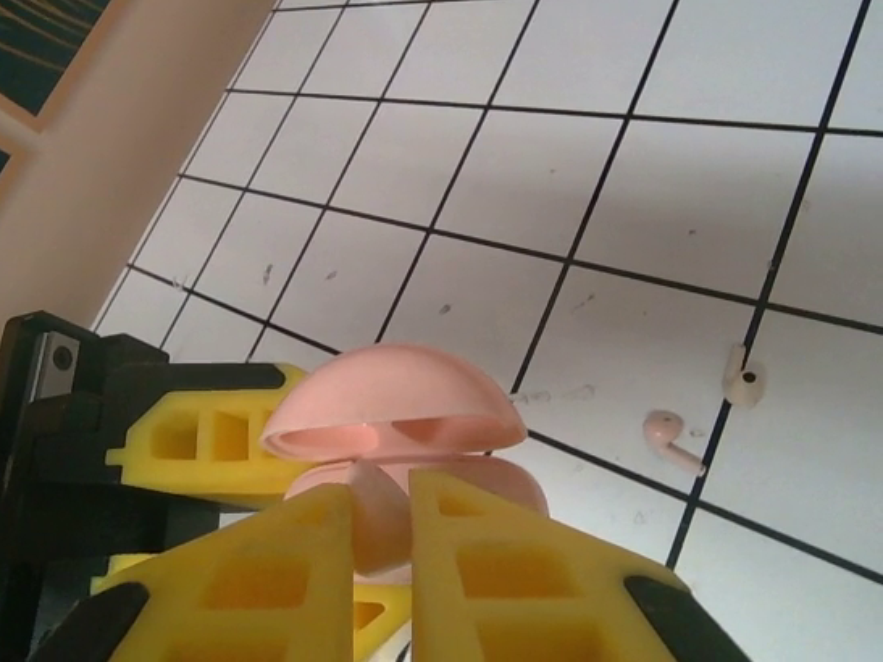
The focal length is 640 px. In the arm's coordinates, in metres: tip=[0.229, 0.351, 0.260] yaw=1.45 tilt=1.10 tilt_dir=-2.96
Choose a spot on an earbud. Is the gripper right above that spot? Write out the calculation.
Earbud: at (662, 427)
Going straight down, the gripper lands at: (381, 516)
Gap right in the image ≈ 0.016 m
Gap up in the image ≈ 0.079 m
Image right, in the arm's axes = (cos(yaw), sin(yaw)) = (cos(1.45), sin(1.45)) = (0.121, 0.993)
Image up, in the arm's axes = (-sin(yaw), cos(yaw)) = (-0.993, 0.121)
Move = gap right · image right + gap up · image up = 0.016 · (0.121, 0.993) + 0.079 · (-0.993, 0.121) = (-0.077, 0.025) m
Goal = tip + move = (0.229, 0.351) + (-0.077, 0.025) = (0.152, 0.376) m
Distance to move = √((-0.077)² + 0.025²) = 0.081 m
Lined up (within 0.02 m)? 0.081 ≥ 0.02, so no
